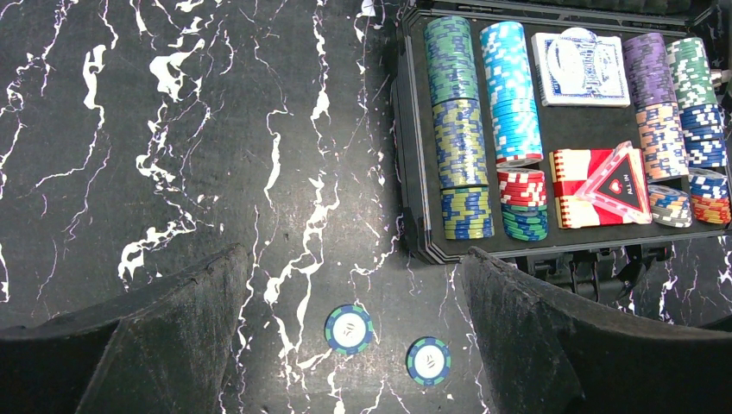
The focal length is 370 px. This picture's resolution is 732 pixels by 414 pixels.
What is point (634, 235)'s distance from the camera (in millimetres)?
326

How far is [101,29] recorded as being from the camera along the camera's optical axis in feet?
0.948

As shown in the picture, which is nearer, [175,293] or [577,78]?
[175,293]

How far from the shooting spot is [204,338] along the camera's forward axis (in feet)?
0.353

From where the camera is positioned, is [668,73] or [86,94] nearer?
[86,94]

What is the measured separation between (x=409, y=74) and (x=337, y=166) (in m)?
0.095

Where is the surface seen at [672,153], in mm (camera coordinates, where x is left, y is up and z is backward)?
(-278, 50, -327)

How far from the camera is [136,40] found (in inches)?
11.59

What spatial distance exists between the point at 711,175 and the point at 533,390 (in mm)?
398

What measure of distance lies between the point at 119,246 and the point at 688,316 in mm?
553

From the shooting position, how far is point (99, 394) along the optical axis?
6.5 cm

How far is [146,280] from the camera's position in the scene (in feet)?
0.904

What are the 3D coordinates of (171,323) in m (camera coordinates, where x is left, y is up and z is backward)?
(0.045, -0.027, -0.089)

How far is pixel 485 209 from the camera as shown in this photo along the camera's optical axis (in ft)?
0.908

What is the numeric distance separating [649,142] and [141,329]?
41.3cm

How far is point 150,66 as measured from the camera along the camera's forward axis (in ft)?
0.967

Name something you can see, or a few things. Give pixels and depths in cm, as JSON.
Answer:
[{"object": "red triangle", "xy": [617, 183], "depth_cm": 30.6}, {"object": "blue deck", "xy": [580, 69], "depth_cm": 32.2}, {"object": "red deck", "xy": [570, 185], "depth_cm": 30.5}]

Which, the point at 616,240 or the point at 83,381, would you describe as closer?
the point at 83,381
